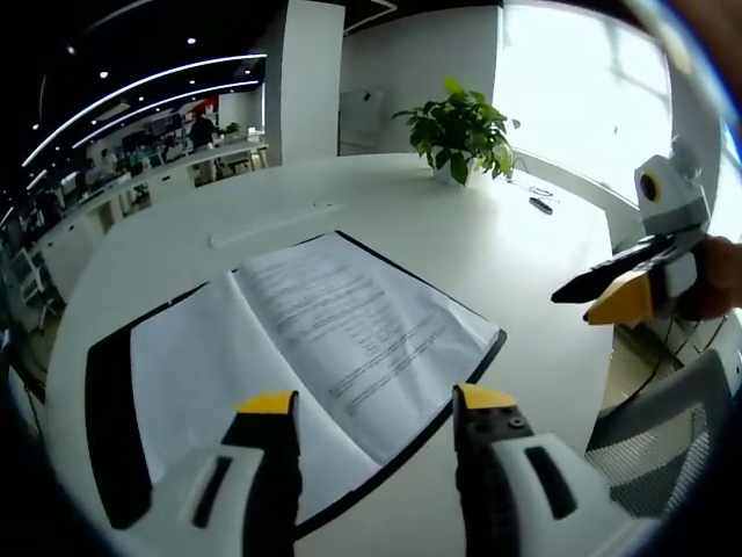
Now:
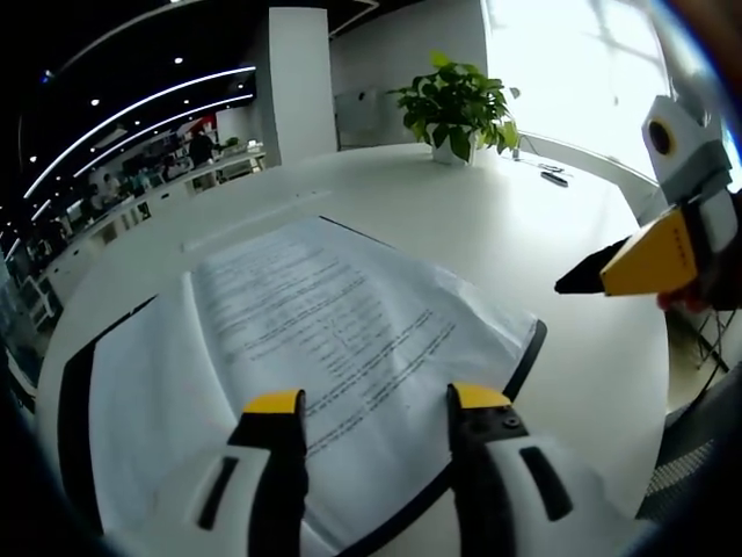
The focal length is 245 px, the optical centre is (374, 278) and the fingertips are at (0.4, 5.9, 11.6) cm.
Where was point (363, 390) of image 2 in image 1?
[388, 363]
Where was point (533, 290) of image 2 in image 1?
[508, 304]
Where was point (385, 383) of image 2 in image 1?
[402, 360]
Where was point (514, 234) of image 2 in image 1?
[500, 255]
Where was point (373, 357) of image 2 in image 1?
[393, 344]
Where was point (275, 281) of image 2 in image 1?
[316, 287]
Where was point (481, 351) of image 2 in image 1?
[461, 343]
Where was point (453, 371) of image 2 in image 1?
[443, 354]
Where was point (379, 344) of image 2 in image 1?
[397, 336]
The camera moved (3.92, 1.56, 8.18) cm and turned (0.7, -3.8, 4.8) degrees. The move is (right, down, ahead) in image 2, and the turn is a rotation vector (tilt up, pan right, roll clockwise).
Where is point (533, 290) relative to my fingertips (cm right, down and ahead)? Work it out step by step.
In image 1: (508, 304)
Lens distortion: too large to triangulate
Depth by eye ≈ 18.7 cm
Right of the camera ≈ 14.4 cm
Down from the camera ≈ 1.1 cm
From the fingertips = (right, down, depth) - fingertips = (14.4, 1.1, 18.7) - (0.4, 5.9, 11.6) = (14.0, -4.8, 7.1) cm
Between the fingers? no
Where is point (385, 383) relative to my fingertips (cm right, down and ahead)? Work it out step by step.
In image 1: (402, 360)
Lens distortion: small
Without the rotation = (402, 360) rotated by (-0.7, 3.8, -4.8) degrees = (426, 361)
Disparity in x = 426 - 385 = 41 px
Pixels from centre = 426 - 374 = 52 px
Depth = (focal length × move right - pixels from centre × move ahead) / disparity = (245 × 3.92 - 52 × 8.18) / 41 = (960.4 - 425.36) / 41 = 535.04 / 41 = 13.0 cm
Right of the camera ≈ 0.6 cm
Down from the camera ≈ 6.0 cm
From the fingertips = (right, down, depth) - fingertips = (0.6, 6.0, 13.0) - (0.4, 5.9, 11.6) = (0.2, 0.1, 1.4) cm
Between the fingers? maybe
